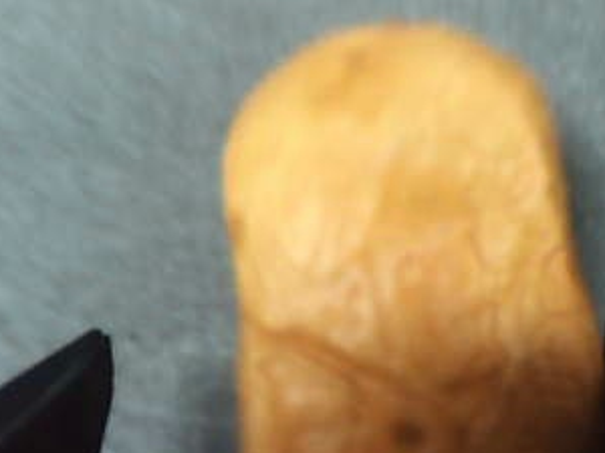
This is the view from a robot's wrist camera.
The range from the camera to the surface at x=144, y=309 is 15.6 centimetres.
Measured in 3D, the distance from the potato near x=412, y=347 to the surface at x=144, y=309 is 6.8 centimetres.
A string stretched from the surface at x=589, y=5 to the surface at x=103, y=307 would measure 10.2 centimetres.
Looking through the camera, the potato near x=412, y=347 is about 10.1 centimetres away.
